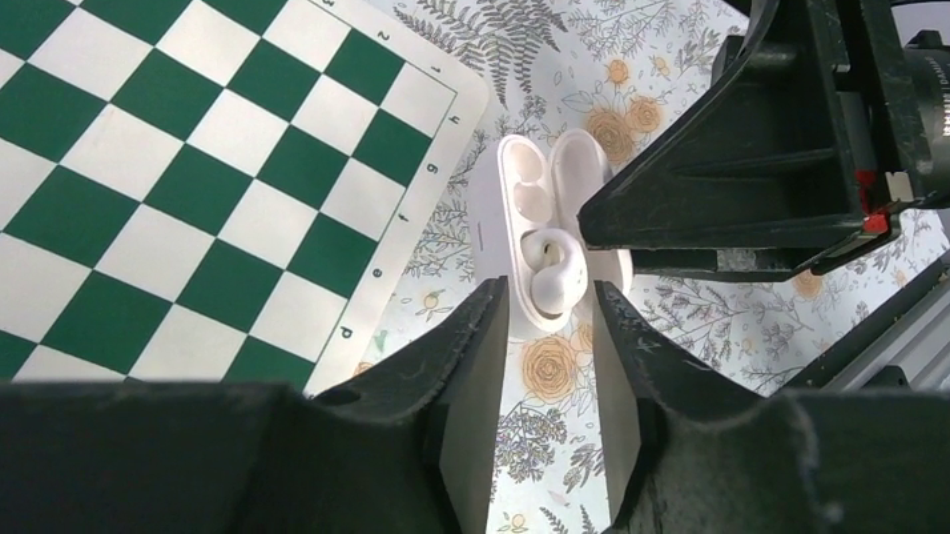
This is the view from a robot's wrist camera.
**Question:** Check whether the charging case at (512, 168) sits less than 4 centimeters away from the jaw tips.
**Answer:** No.

